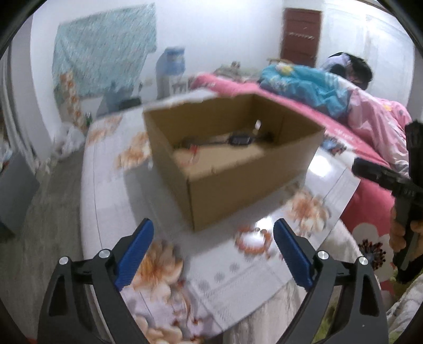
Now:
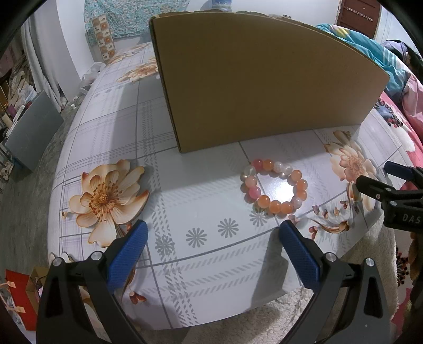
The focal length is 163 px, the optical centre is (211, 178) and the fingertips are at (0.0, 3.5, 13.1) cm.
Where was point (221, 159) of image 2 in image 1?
[219, 230]
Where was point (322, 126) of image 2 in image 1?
[276, 188]
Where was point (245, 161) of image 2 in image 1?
[233, 229]
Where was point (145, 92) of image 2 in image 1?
[146, 184]
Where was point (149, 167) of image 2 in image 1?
[176, 244]
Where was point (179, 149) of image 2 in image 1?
[193, 231]
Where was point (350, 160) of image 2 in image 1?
[300, 204]
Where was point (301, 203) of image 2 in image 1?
[270, 244]
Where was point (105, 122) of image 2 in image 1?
[123, 212]
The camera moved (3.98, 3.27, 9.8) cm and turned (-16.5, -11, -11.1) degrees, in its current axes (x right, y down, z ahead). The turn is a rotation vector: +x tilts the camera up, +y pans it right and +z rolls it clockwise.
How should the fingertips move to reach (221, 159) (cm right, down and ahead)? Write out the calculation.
Same point in image 1: (219, 230)
Lens distortion: too large to triangulate
Depth by eye ≈ 14.4 cm
Right of the camera = (x - centre x) × depth / focal length = (221 - 211) × 14.4 / 163 = 0.9 cm
Down from the camera = (y - centre y) × depth / focal length = (159 - 178) × 14.4 / 163 = -1.7 cm
From the fingertips = (right, down, depth) - fingertips = (0.9, -1.7, 14.4) - (0.0, 3.5, 13.1) = (0.9, -5.2, 1.3) cm
Is that point where the fingertips would close? no
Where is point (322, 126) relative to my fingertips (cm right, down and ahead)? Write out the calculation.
Same point in image 1: (276, 188)
Lens distortion: too large to triangulate
Depth by eye ≈ 16.1 cm
Right of the camera ≈ 13.8 cm
Down from the camera ≈ -6.5 cm
From the fingertips = (right, down, depth) - fingertips = (13.8, -6.5, 16.1) - (0.0, 3.5, 13.1) = (13.8, -10.0, 3.0) cm
Is that point where the fingertips would close? no
